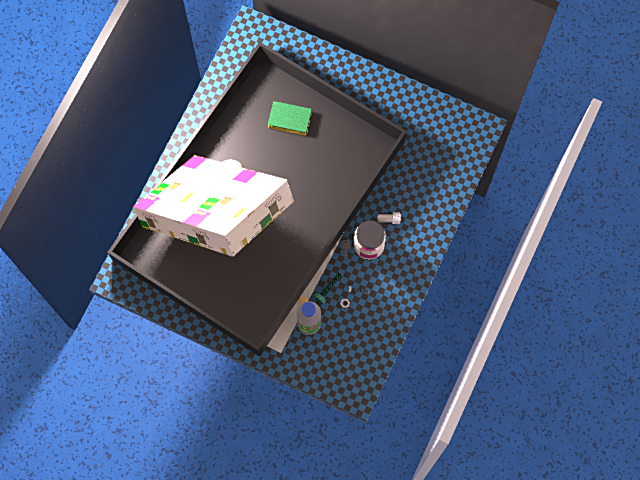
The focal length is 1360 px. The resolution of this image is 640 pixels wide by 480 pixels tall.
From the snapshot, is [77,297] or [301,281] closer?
[301,281]

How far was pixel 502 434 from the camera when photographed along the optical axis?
146.59 inches

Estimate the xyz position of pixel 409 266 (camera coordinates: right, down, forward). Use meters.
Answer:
(0.201, 0.060, 3.061)

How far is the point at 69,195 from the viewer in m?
3.232

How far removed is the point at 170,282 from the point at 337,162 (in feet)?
1.542

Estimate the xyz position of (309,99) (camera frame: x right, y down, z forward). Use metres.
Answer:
(-0.024, -0.327, 3.167)

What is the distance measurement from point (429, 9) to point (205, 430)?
1.394 metres

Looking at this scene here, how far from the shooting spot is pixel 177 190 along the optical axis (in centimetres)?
297.0

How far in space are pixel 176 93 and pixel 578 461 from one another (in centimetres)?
148.7

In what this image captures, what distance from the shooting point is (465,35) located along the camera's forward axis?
117.93 inches

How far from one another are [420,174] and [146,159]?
939 millimetres

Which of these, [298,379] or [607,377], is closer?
[298,379]

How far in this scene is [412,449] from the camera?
371.3cm

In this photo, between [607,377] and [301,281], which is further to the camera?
[607,377]

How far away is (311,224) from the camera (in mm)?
3085

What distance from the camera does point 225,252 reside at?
2.823 m

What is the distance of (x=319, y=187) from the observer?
310.9cm
